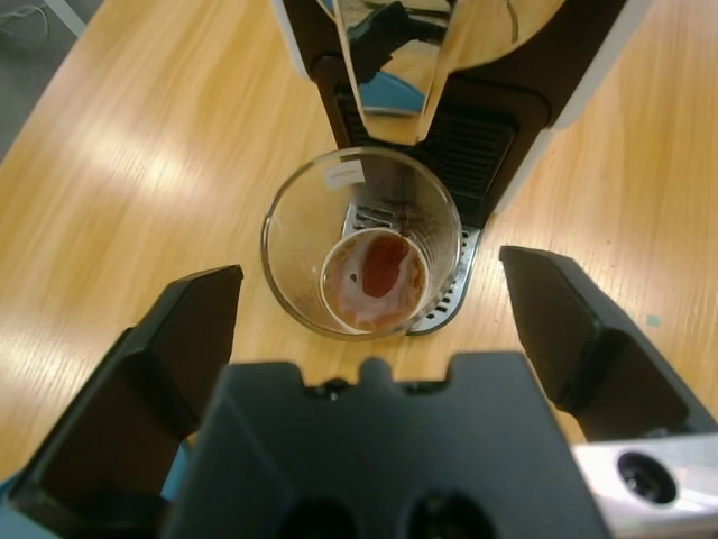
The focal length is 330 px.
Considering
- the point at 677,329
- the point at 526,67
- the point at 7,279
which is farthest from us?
the point at 7,279

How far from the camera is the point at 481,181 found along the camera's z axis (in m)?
0.15

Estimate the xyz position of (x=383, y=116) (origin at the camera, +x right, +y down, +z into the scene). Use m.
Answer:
(0.004, -0.047, 0.089)

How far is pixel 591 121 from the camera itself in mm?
235

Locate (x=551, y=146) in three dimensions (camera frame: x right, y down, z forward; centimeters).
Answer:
(13.0, -10.2, 23.4)

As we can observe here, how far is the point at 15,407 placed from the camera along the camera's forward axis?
0.754 feet

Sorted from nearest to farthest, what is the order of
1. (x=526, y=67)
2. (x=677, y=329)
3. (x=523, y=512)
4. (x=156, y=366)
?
(x=523, y=512) → (x=156, y=366) → (x=526, y=67) → (x=677, y=329)

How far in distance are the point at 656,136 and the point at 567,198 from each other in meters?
0.08

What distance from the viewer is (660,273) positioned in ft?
0.68

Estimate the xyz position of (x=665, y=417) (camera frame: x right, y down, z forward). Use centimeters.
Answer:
(5.6, 2.3, 6.1)

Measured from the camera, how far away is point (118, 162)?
26.8 centimetres

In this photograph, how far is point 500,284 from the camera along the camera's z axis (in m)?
0.22

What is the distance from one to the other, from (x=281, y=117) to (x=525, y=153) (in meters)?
0.20

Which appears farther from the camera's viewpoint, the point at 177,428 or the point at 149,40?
the point at 149,40

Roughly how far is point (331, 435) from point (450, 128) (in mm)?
121

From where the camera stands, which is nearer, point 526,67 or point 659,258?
point 526,67

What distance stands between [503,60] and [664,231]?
0.20 m

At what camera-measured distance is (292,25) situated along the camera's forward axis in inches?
4.10

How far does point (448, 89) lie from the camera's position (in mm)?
111

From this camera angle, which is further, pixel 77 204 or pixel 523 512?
pixel 77 204

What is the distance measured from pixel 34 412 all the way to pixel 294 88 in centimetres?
30.7

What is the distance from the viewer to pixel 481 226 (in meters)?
0.20

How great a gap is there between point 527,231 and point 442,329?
3.45 inches
